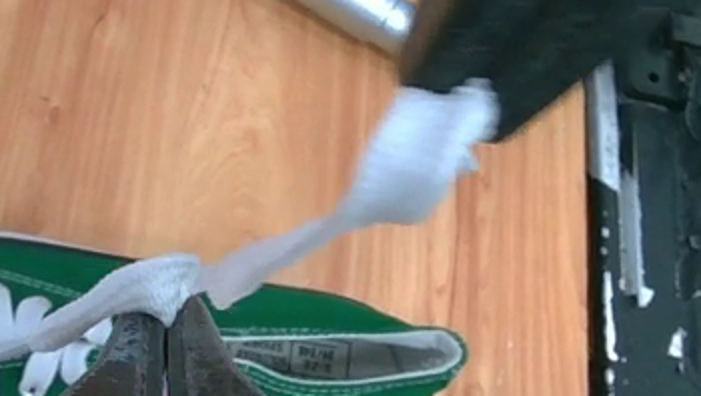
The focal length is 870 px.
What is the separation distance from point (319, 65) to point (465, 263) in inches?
4.59

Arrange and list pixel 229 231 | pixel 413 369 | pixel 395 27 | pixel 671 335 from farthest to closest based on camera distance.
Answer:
pixel 671 335 → pixel 395 27 → pixel 229 231 → pixel 413 369

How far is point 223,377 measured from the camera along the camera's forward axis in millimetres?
106

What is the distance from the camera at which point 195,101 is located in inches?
15.59

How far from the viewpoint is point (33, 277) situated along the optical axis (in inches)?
11.99

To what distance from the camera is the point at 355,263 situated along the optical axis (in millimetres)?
400

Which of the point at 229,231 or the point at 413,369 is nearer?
the point at 413,369

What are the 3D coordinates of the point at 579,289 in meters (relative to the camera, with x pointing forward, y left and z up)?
(0.439, -0.105, -0.044)

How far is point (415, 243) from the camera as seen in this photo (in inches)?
16.31

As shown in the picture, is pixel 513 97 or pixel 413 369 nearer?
pixel 513 97

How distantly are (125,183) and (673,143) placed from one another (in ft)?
0.948

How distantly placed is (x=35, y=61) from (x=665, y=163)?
32.2 cm

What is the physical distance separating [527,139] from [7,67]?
25.6 cm

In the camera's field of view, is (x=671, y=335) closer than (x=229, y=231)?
No

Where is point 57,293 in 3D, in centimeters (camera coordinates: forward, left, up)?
(30.3, 10.7, -3.5)

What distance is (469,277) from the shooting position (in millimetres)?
419

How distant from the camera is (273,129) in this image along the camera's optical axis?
0.406 metres

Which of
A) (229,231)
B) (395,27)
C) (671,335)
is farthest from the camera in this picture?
(671,335)

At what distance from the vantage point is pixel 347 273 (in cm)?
39.7

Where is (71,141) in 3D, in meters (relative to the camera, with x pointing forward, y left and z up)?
(0.367, 0.123, 0.025)

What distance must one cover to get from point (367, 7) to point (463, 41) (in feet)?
1.106

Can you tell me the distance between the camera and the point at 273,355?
312 mm

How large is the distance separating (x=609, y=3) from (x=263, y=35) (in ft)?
1.148
